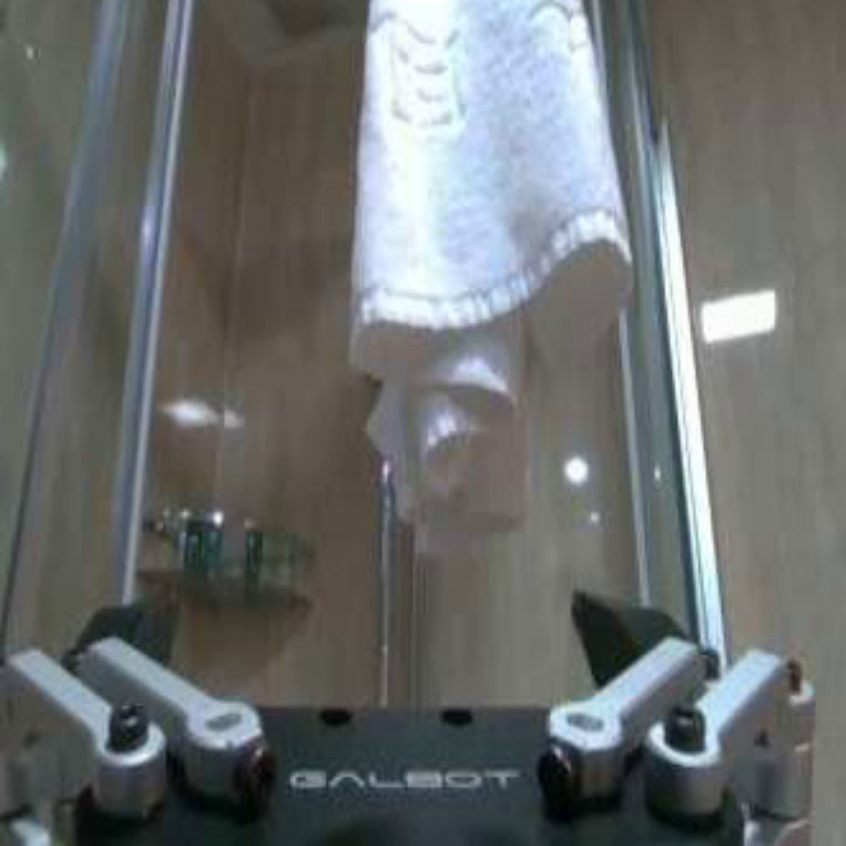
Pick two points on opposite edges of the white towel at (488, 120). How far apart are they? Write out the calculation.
Real size: about 18.0 cm
Opposite edges: (362, 116), (606, 125)
Size in pixels = sqrt((606 - 362)^2 + (125 - 116)^2) = 244 px
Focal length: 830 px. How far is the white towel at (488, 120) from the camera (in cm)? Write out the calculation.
Depth = focal length * real size / size in pixels = 830 * 18.0 / 244 = 61.2 cm
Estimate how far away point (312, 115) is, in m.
1.79
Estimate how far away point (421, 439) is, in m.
0.59
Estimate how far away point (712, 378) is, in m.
1.28
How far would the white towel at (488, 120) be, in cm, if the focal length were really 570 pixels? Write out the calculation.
Depth = focal length * real size / size in pixels = 570 * 18.0 / 244 = 42.0 cm
